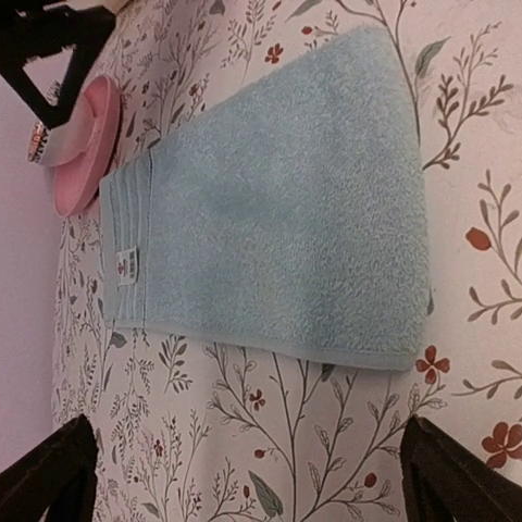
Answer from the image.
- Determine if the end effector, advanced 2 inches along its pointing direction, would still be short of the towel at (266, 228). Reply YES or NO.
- YES.
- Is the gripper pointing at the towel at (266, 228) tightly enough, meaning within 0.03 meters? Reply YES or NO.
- YES.
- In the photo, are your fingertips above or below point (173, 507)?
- Above.
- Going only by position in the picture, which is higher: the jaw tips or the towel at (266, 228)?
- The towel at (266, 228).
